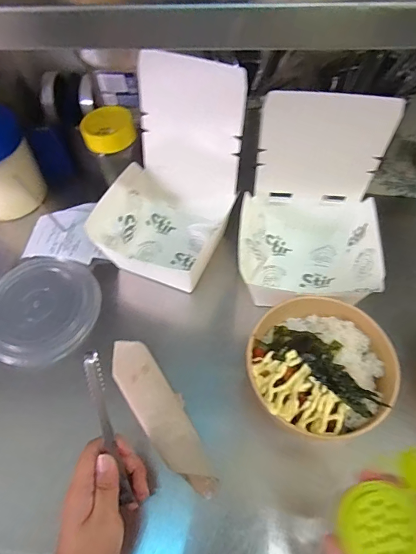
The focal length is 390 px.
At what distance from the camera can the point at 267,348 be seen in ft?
1.307

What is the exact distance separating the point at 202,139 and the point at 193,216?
0.364ft

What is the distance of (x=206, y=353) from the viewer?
0.539m

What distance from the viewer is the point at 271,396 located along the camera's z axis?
0.366 m

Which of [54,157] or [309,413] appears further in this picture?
[54,157]

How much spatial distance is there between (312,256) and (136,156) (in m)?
0.264

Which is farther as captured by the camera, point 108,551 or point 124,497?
point 124,497

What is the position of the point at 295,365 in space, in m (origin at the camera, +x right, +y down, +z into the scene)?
(0.087, 0.088, 0.384)

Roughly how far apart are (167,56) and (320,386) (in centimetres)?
36.9

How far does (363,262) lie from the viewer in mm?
437

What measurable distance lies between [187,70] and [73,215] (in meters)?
0.249

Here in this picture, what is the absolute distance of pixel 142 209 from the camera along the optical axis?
1.750 ft

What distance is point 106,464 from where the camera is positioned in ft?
1.076

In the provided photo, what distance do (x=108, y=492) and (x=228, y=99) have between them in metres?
0.390

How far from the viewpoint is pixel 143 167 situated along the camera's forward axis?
20.30 inches

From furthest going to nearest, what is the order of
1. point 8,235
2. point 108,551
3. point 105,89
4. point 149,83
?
1. point 8,235
2. point 105,89
3. point 149,83
4. point 108,551

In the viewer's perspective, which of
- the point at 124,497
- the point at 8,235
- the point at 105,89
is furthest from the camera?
the point at 8,235

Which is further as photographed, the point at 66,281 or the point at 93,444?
the point at 66,281

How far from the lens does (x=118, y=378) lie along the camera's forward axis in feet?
1.354

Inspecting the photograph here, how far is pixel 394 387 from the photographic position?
1.190ft

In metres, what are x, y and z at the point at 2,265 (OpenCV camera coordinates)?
(-0.276, -0.015, 0.521)

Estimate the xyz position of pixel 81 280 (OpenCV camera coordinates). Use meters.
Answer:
(-0.161, 0.004, 0.492)

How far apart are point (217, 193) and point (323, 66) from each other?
0.236m
